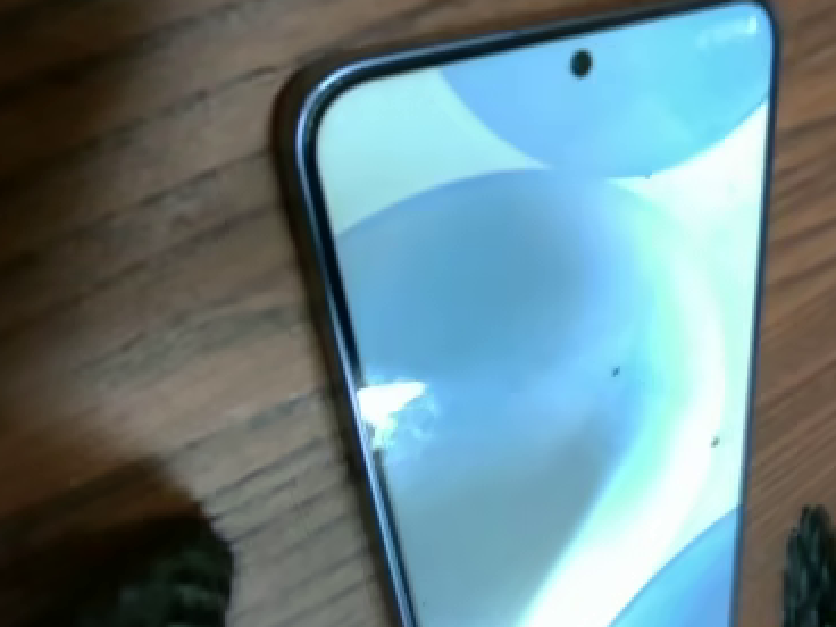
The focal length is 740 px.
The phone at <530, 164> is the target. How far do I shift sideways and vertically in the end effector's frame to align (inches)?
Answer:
right 0.1, up 1.8
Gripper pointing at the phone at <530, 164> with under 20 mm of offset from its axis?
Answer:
no
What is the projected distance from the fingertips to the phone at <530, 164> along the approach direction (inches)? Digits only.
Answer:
0.9
